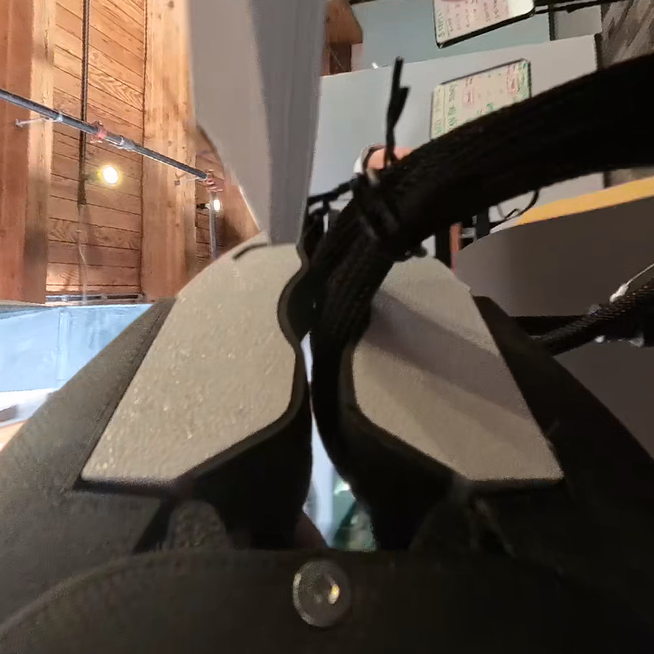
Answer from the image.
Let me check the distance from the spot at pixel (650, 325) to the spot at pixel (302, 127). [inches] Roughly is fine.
5 in
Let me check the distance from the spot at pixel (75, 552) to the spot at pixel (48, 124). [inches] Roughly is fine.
108 in
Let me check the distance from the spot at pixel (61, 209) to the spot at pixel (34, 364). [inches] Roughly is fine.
57 in
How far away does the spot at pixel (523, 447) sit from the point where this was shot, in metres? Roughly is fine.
0.07 m
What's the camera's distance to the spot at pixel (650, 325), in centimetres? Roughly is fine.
14 cm
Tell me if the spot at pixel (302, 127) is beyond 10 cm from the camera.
no
